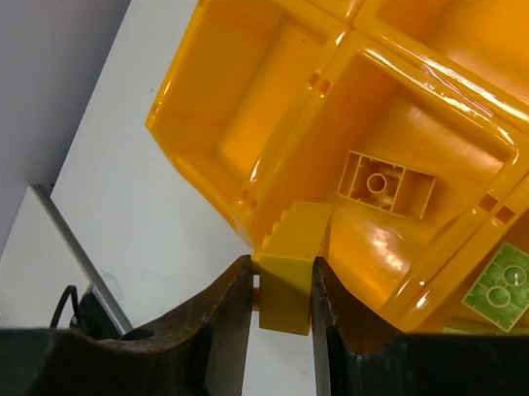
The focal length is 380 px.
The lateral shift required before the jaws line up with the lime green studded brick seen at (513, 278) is 0.137 m right.
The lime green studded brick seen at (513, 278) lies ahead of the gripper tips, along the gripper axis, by 0.038 m.
